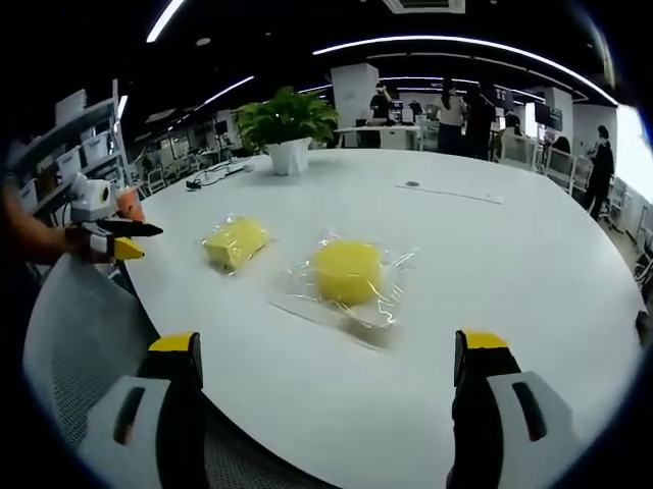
In a camera frame with z pointing forward, is the z-offset from the plant to the yellow block near (348, 265) positive or negative? negative
Sorting items by how far they are from the camera, closest first, does the plant come after the yellow block near (348, 265)? yes
If the photo were rotated 90 degrees clockwise, which would be further left: the plant or the yellow block near (348, 265)? the yellow block
